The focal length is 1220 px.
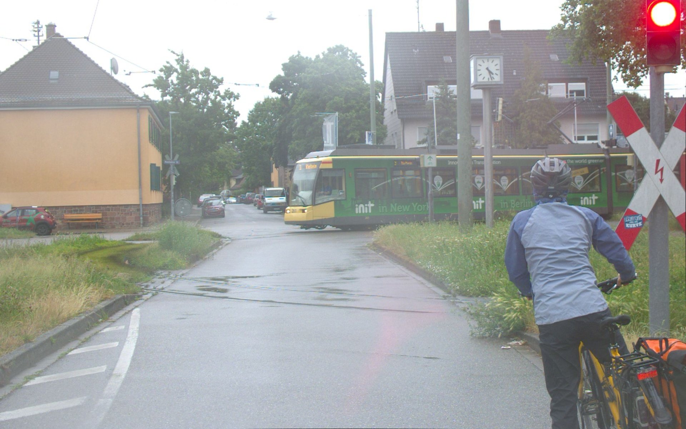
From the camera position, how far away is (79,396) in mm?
9007

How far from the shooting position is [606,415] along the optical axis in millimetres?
6100

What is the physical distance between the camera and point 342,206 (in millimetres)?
48659

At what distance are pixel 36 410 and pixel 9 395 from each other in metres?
0.52

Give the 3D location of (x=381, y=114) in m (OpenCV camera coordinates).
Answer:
(2.33, -5.38, 69.70)

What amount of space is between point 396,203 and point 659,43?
49.4ft

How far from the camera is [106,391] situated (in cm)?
926

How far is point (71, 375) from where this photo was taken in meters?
9.89

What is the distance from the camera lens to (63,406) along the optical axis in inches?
343

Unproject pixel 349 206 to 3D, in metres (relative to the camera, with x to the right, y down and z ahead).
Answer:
(0.36, -0.13, 48.79)

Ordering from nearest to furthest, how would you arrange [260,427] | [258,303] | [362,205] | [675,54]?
[260,427] → [258,303] → [675,54] → [362,205]

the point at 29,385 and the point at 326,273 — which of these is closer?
the point at 29,385

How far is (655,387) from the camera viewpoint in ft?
17.6

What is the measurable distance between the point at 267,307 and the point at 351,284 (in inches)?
157

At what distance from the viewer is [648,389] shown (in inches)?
205

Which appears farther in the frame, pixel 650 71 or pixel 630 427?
pixel 650 71

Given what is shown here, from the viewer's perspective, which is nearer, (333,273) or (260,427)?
(260,427)

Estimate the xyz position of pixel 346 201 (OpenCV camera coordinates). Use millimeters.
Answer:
(209, -348, 48742)

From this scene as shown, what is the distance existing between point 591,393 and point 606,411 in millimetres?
459

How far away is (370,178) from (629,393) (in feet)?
142

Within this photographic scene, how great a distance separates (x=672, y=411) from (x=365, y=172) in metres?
43.8

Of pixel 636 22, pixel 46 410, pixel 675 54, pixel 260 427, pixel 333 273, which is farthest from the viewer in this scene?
pixel 675 54

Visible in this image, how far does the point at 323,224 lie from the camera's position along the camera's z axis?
48910mm
